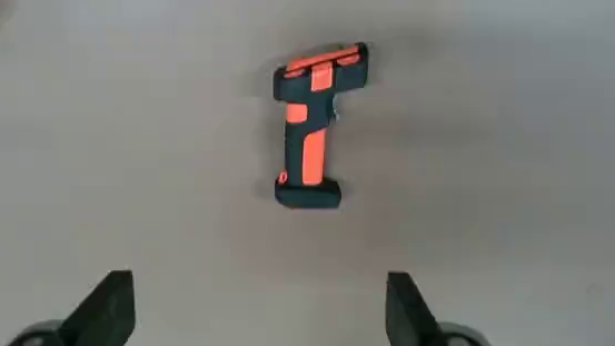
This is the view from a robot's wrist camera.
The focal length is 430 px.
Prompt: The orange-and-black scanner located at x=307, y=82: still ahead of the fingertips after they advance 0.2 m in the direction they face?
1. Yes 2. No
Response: 1

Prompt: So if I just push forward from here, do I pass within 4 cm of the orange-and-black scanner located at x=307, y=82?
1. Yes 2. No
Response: 2

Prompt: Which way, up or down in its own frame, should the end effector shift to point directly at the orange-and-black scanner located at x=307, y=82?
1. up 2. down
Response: 1

